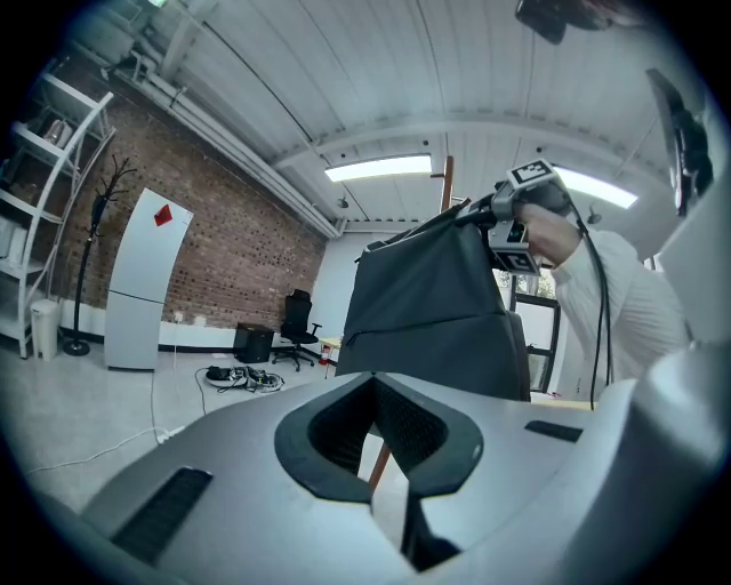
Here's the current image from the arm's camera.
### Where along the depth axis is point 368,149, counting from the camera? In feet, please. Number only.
5.4

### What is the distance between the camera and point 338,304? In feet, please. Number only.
10.8

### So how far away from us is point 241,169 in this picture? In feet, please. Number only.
5.8

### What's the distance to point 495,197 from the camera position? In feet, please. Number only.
0.6

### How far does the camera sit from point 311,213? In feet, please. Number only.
8.8

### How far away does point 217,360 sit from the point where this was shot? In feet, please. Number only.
5.6

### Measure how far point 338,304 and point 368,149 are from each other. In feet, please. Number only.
8.4

